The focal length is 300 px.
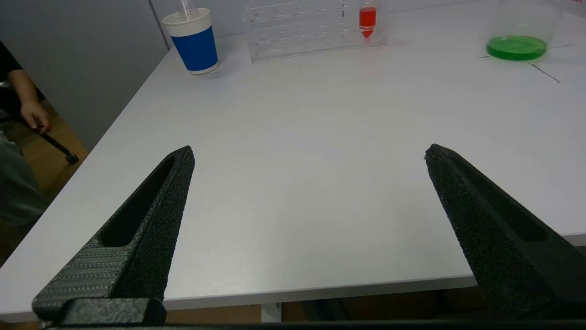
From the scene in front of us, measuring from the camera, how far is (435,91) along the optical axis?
0.383 m

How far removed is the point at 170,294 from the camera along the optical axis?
0.748 feet

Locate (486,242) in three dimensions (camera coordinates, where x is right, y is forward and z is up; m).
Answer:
(0.055, 0.082, -0.022)

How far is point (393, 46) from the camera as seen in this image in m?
0.507

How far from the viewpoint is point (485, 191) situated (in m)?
0.092

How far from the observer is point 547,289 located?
0.062 m

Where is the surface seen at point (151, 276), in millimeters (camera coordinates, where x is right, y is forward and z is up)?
(-38, 81, -31)

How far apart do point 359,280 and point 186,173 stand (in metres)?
0.159

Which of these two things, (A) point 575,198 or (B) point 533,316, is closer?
(B) point 533,316

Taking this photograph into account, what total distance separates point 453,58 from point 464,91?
0.100 metres

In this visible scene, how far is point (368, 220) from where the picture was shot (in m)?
0.253

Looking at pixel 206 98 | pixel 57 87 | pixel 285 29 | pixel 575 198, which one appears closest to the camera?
pixel 575 198

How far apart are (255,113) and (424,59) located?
0.910 feet

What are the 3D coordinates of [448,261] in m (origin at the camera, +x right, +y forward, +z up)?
(0.117, 0.216, -0.073)

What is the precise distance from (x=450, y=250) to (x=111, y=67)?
0.901 meters

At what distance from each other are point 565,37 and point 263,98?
1.537 feet

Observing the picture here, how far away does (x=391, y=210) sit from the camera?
257mm

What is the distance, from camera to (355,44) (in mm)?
530

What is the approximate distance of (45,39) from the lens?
29.58 inches

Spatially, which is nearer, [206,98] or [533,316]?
[533,316]

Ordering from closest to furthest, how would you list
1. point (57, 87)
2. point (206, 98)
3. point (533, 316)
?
point (533, 316) < point (206, 98) < point (57, 87)

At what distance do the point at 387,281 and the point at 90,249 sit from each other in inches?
7.66

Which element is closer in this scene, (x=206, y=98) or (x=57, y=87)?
(x=206, y=98)
